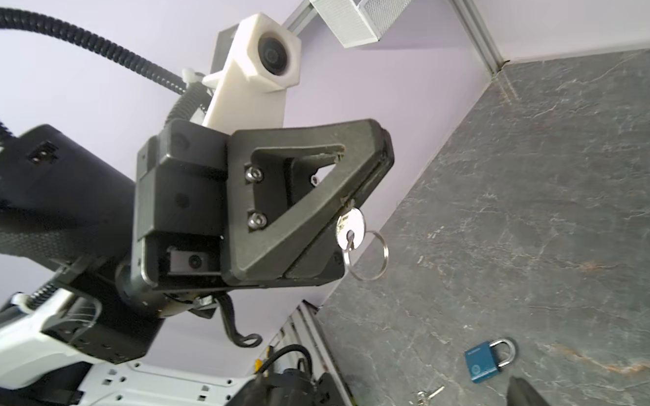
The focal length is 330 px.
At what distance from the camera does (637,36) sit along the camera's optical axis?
1.547 ft

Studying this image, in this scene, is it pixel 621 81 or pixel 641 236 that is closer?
pixel 641 236

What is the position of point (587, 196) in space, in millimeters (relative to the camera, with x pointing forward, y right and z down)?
(393, 359, -8)

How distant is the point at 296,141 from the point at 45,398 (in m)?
0.420

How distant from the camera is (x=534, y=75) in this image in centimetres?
62.5

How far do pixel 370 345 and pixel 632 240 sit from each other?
403 mm

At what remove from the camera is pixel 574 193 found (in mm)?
412

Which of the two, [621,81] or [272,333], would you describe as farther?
[272,333]

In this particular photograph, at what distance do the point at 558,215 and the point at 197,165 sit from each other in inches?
18.13

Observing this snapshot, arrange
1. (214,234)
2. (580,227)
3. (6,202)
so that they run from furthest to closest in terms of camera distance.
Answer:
(580,227) → (6,202) → (214,234)

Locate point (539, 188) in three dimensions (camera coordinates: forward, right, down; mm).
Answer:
(461, 334, -22)

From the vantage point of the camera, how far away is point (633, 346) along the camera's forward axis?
0.274 meters

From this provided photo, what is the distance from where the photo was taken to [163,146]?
0.158 m

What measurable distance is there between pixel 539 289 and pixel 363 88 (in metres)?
0.502

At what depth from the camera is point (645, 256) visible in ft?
1.002

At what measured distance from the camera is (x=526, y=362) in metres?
0.345

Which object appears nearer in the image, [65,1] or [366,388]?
[366,388]

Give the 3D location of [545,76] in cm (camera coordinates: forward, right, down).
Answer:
(59.7, 44.4, -24.0)

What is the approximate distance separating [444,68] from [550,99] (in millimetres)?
265

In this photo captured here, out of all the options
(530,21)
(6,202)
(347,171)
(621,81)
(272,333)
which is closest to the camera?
(347,171)

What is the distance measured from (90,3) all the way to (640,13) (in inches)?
33.67

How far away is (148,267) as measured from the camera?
0.477 ft

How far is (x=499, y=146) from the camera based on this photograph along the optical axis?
58.5cm
